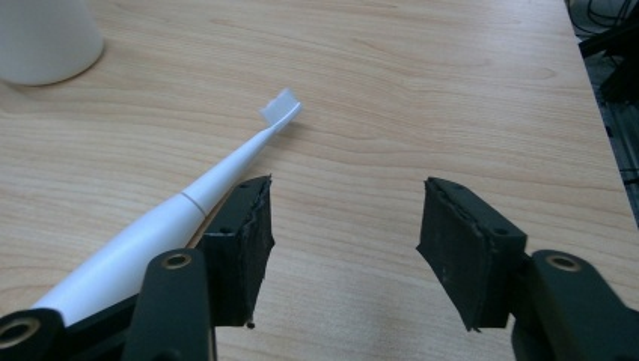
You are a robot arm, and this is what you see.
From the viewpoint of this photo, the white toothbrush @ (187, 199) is 14.9 centimeters away.
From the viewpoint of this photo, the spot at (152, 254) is 13.5 centimeters away.
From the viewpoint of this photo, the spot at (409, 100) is 20.7 centimeters away.
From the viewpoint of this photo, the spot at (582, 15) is 117.6 centimeters away.
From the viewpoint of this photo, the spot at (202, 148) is 18.5 centimeters away.
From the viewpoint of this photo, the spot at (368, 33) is 25.1 centimeters away.
